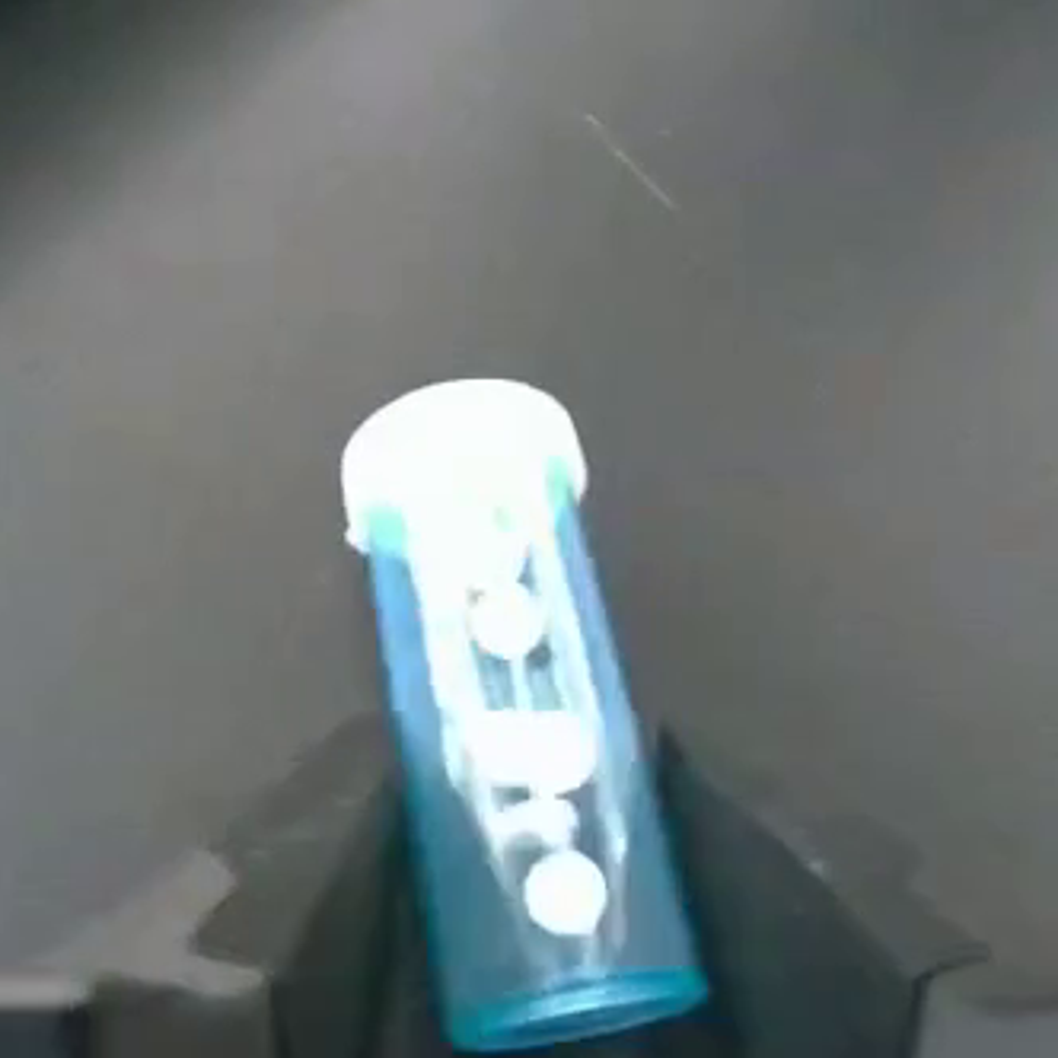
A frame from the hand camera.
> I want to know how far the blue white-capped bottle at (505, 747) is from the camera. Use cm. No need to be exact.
approx. 9 centimetres
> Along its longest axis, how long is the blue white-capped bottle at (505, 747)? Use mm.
approx. 67 millimetres
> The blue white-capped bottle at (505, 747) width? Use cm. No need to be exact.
approx. 2 centimetres
